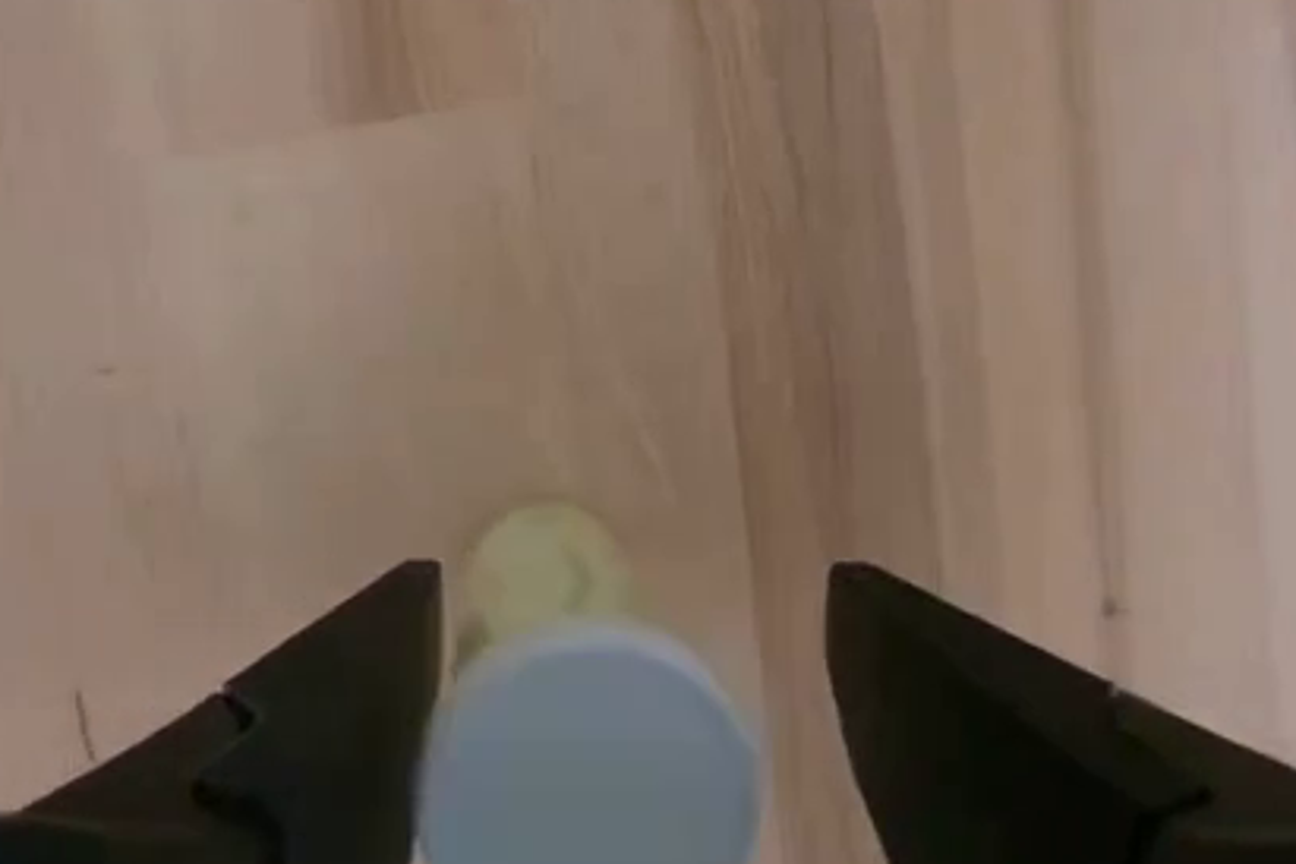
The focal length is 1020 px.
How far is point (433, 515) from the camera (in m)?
0.136
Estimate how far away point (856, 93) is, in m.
0.132
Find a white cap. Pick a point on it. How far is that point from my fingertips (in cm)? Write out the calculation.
Where the fingertips would meet: pixel (654, 595), depth ~ 10.9 cm
White cap: pixel (591, 802), depth ~ 7.6 cm
Forward = object depth - fingertip depth = 7.6 - 10.9 = -3.3 cm
Right of the fingertips ~ -0.8 cm
Down from the fingertips ~ 1.0 cm
Total distance = sqrt(forward**2 + right**2 + down**2) = sqrt((-3.3)**2 + (-0.8)**2 + 1.0**2) = 3.5 cm
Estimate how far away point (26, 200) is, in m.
0.128
